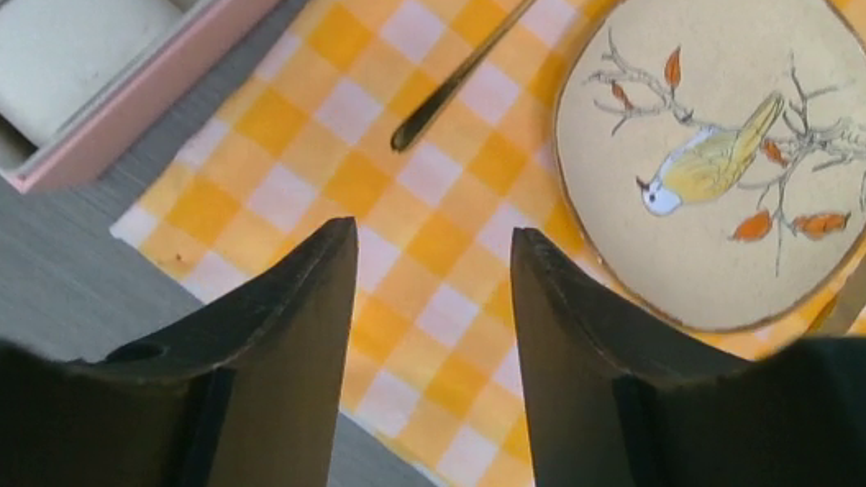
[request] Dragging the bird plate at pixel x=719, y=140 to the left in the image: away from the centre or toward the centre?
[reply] toward the centre
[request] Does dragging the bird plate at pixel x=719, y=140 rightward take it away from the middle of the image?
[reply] yes
